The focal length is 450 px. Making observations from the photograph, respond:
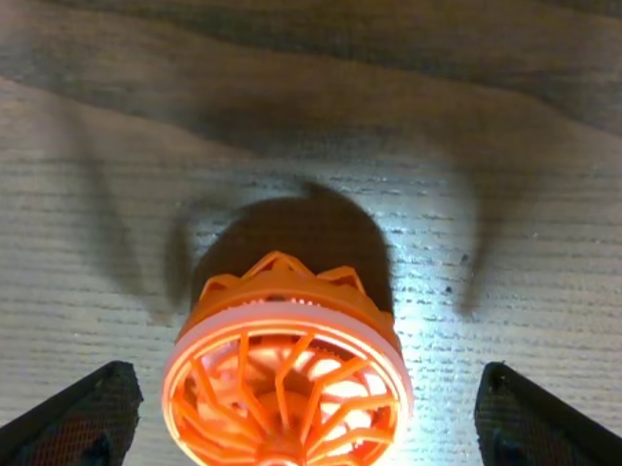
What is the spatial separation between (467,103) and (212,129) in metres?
0.05

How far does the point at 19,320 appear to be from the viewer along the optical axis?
0.11m

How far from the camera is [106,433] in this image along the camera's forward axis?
0.08m

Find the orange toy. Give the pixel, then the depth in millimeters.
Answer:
(285, 380), 83 millimeters

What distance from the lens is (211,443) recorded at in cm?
9.3

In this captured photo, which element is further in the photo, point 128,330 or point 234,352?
point 128,330

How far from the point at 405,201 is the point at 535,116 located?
0.095 ft

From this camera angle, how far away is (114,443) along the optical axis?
3.38 inches

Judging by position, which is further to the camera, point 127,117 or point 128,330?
point 128,330

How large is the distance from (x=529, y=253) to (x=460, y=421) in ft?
0.18

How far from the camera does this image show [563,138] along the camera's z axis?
3.40 inches

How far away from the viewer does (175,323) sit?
0.11 m

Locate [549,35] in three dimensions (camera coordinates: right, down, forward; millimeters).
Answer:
(41, -34, 78)

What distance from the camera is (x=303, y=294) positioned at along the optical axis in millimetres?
83

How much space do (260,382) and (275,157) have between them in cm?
4.4

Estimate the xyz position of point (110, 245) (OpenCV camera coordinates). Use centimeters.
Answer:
(-4.5, 0.3, 9.9)

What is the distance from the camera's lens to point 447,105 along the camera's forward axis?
8.4 cm

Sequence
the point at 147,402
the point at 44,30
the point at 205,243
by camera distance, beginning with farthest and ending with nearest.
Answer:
the point at 147,402
the point at 205,243
the point at 44,30
